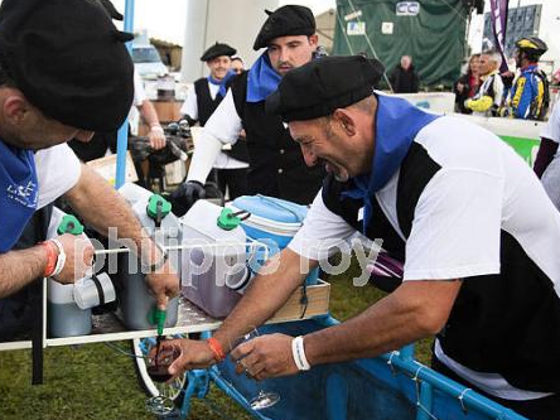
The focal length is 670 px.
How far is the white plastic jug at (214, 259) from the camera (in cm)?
216.4
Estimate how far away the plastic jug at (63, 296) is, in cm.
190.7
